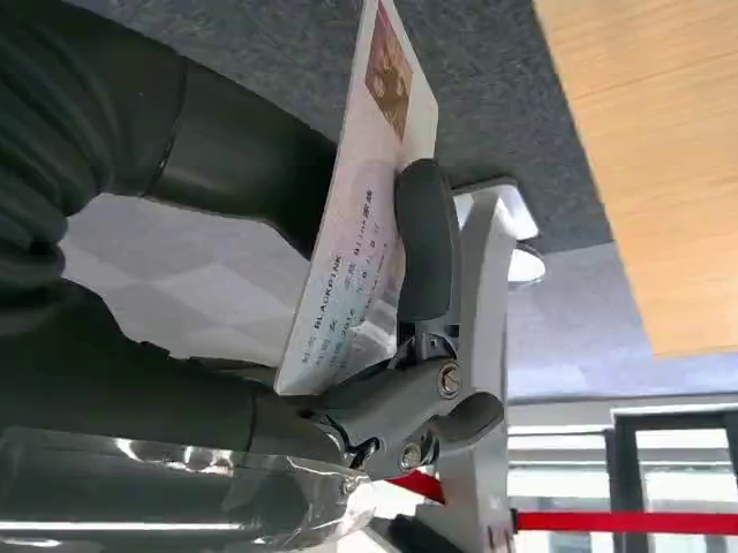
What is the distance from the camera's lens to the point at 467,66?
1105 millimetres

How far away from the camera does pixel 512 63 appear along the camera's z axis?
1077mm

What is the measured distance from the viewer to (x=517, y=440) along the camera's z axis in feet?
11.068

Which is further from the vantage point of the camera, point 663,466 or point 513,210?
point 663,466

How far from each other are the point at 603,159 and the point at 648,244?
104 millimetres

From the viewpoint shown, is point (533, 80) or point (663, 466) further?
point (663, 466)

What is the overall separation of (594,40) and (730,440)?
335.8 cm

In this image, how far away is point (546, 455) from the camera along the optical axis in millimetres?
3239

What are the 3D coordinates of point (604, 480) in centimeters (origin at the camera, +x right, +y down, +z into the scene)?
(147.9, 128.5, 298.4)

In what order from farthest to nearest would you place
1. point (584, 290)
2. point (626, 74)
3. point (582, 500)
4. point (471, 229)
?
point (582, 500), point (584, 290), point (471, 229), point (626, 74)

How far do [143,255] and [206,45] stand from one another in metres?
1.197

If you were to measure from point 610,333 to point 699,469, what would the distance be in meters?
1.352

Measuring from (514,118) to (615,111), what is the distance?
1.021 metres

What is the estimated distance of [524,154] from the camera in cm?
130.2

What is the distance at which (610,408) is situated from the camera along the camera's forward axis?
9.733 feet

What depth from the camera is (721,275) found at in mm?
374

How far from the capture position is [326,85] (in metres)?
1.219

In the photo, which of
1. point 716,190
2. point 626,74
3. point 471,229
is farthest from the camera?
point 471,229

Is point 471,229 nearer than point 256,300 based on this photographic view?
Yes

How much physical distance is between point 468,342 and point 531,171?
0.516 meters

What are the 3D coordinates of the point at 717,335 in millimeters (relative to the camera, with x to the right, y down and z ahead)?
(346, 59, 462)

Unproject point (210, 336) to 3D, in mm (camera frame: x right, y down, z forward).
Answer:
(-872, 337, 2853)

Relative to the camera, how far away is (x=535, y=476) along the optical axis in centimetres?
322.8
